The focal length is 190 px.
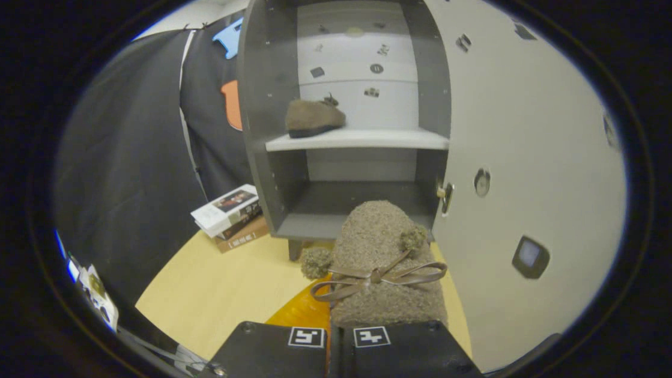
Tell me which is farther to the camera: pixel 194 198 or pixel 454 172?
pixel 194 198

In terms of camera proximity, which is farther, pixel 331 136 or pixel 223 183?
pixel 223 183

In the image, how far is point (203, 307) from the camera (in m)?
0.279

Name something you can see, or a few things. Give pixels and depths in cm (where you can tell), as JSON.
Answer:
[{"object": "light wooden table", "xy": [217, 286], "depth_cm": 36.0}, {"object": "cabinet door", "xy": [536, 161]}, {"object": "matching brown shoe", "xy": [313, 116], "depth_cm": 34.9}, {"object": "grey shoe cabinet", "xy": [257, 100], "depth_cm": 31.2}, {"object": "fuzzy brown shoe", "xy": [382, 256], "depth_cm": 11.9}, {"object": "orange round mat", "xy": [302, 311]}]

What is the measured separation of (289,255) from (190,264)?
13.56 inches

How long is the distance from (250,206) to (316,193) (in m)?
0.213

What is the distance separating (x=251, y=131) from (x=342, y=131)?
20.0 cm

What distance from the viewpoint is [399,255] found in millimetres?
119

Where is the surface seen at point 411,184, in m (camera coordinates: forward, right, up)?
(0.561, 0.231, 0.017)

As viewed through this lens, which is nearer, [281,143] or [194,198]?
[281,143]

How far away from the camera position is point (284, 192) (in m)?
0.449

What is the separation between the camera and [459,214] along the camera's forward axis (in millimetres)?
256

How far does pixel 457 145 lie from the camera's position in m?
0.260

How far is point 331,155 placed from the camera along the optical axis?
1.957 feet

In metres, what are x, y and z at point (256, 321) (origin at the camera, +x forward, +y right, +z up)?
(0.276, -0.166, -0.307)

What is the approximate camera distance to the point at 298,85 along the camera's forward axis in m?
0.504

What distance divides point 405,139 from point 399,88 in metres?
0.299

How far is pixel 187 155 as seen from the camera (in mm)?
759
